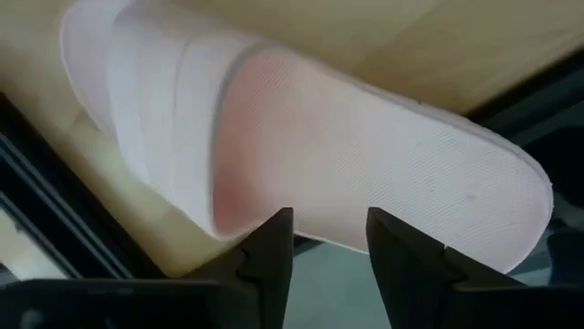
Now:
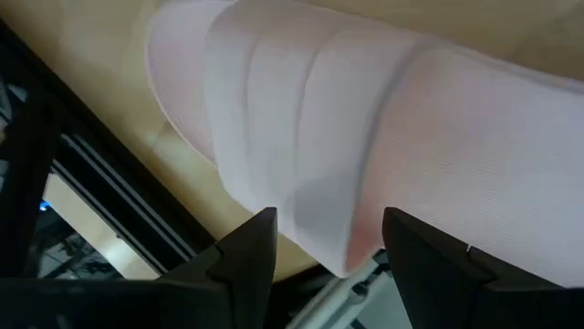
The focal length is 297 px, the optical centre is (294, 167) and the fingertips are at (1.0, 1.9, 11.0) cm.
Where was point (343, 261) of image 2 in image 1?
[211, 220]
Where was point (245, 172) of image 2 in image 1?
[140, 147]
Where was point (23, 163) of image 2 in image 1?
out of view
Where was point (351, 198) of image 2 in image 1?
[204, 164]
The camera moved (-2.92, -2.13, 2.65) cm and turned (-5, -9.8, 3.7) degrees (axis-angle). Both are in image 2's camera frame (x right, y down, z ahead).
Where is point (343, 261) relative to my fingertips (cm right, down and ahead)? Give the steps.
Same point in image 1: (211, 220)
Lens distortion: small
Corrected for the turn = (211, 220) rotated by (5, 9.8, -3.7) degrees = (267, 196)
Disparity in x = 267 − 343 = -76 px
Pixels from centre = 267 − 294 = -27 px
Depth = (focal length × move right − pixels from centre × move ahead) ÷ disparity = (297 × (-2.92) − (-27) × 2.65) ÷ (-76) = (-867.24 − (-71.55)) ÷ (-76) = -795.69 ÷ (-76) = 10.5 cm
Right of the camera = (x − centre x) × depth ÷ focal length = (343 − 294) × 10.5 ÷ 297 = 1.7 cm
Down from the camera = (y − centre y) × depth ÷ focal length = (261 − 167) × 10.5 ÷ 297 = 3.3 cm
Offset = (right, down, depth) − fingertips = (1.7, 3.3, 10.5) − (1.0, 1.9, 11.0) = (0.7, 1.4, -0.5) cm
If I closed now, would that point be between the fingertips? maybe
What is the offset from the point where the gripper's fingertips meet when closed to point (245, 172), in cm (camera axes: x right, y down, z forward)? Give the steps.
Same point in image 1: (140, 147)
Lens distortion: small
Corrected for the turn = (140, 147) rotated by (5, 9.8, -3.7) degrees = (197, 131)
Disparity in x = 197 − 245 = -48 px
Pixels from centre = 197 − 294 = -97 px
Depth = (focal length × move right − pixels from centre × move ahead) ÷ disparity = (297 × (-2.92) − (-97) × 2.65) ÷ (-48) = (-867.24 − (-257.05)) ÷ (-48) = -610.19 ÷ (-48) = 12.7 cm
Right of the camera = (x − centre x) × depth ÷ focal length = (245 − 294) × 12.7 ÷ 297 = -2.1 cm
Down from the camera = (y − centre y) × depth ÷ focal length = (172 − 167) × 12.7 ÷ 297 = 0.2 cm
Offset = (right, down, depth) − fingertips = (-2.1, 0.2, 12.7) − (1.0, 1.9, 11.0) = (-3.1, -1.7, 1.7) cm
If I closed now, would that point be between the fingertips? no
